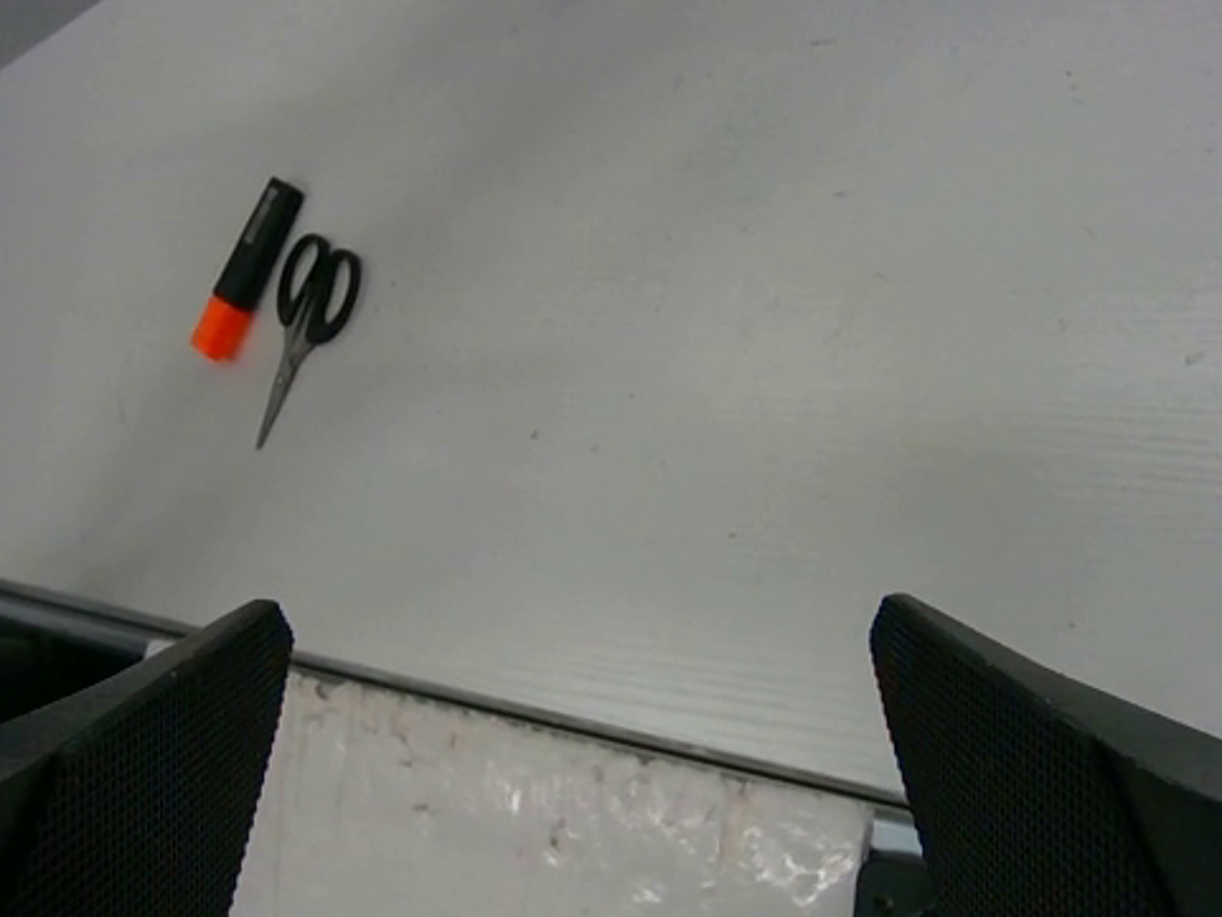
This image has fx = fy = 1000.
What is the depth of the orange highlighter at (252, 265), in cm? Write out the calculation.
True size ≈ 10.4 cm
Edge pixels: (209, 357), (290, 185)
Size in pixels = √((290 − 209)² + (357 − 185)²) = 190 px
Depth = focal length × true size ÷ size in pixels = 1000 × 10.4 ÷ 190 = 54.7 cm
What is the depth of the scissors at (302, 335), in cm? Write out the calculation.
True size ≈ 10.7 cm
Edge pixels: (268, 438), (332, 245)
Size in pixels = √((332 − 268)² + (438 − 245)²) = 203 px
Depth = focal length × true size ÷ size in pixels = 1000 × 10.7 ÷ 203 = 52.7 cm
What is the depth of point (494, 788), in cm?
41.6
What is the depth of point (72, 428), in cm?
64.2
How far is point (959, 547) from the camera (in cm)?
33.1
